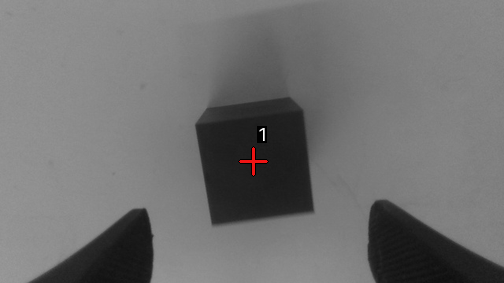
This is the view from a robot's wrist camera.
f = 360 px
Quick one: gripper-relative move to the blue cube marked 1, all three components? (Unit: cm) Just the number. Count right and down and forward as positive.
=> -0.4, -0.2, 4.8
